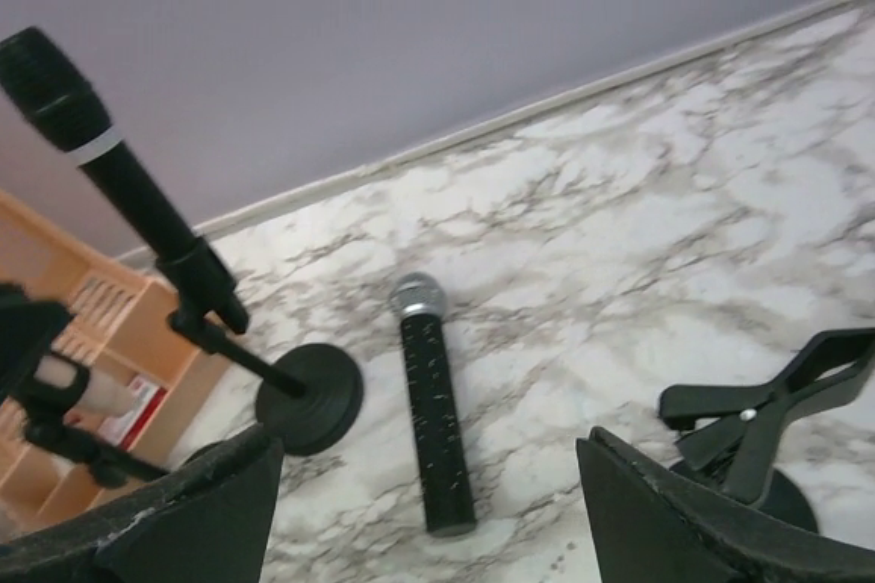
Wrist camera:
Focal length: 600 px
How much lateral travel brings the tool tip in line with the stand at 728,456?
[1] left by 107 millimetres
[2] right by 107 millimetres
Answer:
2
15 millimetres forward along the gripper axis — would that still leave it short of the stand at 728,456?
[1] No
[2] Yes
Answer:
2
